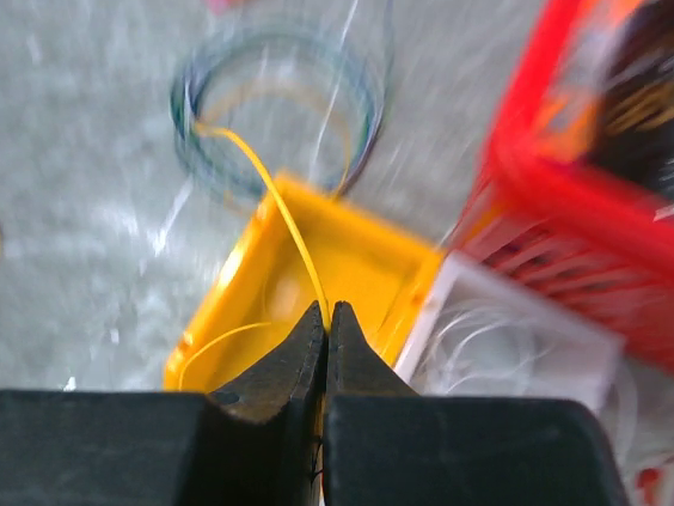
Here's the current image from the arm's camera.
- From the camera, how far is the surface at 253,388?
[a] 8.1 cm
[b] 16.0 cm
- [a] 8.1 cm
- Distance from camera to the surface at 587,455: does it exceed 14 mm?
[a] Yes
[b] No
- [a] Yes
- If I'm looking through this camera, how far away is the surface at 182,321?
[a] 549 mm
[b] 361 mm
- [b] 361 mm
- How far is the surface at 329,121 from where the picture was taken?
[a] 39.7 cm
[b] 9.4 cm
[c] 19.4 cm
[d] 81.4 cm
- [a] 39.7 cm
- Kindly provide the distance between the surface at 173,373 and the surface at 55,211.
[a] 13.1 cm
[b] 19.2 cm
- [b] 19.2 cm
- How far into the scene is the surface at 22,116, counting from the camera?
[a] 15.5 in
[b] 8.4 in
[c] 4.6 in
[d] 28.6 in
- [a] 15.5 in
